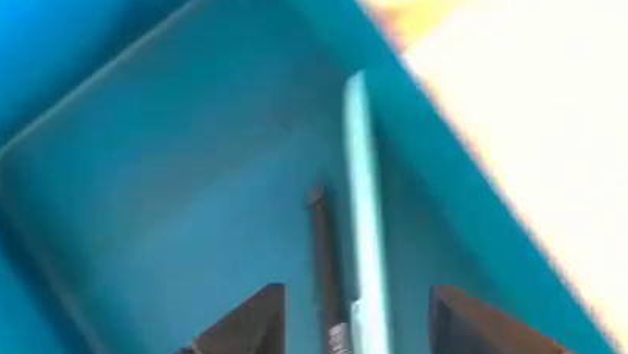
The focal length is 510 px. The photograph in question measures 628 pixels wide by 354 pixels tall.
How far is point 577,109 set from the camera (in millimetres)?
218

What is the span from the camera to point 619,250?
21.0 centimetres

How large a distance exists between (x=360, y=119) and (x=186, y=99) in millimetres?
81

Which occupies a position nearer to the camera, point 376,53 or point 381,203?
point 376,53

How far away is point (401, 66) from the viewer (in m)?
0.165

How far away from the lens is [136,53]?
0.241 m

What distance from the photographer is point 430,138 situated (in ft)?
0.595

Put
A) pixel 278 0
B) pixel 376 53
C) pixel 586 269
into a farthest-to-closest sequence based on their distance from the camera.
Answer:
1. pixel 278 0
2. pixel 586 269
3. pixel 376 53

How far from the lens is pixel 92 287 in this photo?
0.232 meters

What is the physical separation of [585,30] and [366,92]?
98 mm

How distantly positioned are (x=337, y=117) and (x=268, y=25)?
5.2 cm

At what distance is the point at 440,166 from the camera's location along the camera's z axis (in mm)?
193

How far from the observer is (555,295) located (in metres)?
0.162

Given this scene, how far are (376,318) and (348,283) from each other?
0.020 m

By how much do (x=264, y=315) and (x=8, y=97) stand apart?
0.193 meters

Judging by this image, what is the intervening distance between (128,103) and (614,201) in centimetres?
22.0

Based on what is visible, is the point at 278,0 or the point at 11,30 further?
the point at 278,0

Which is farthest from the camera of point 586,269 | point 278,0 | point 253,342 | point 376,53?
point 278,0

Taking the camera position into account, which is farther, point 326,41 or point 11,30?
point 326,41

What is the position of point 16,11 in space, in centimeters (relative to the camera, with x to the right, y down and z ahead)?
(-10.9, -6.0, 19.0)

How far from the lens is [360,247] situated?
0.215 metres

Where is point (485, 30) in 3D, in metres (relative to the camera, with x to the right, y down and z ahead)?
(0.075, -0.064, 0.226)

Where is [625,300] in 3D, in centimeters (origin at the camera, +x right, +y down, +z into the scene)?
(13.3, 5.2, 20.8)
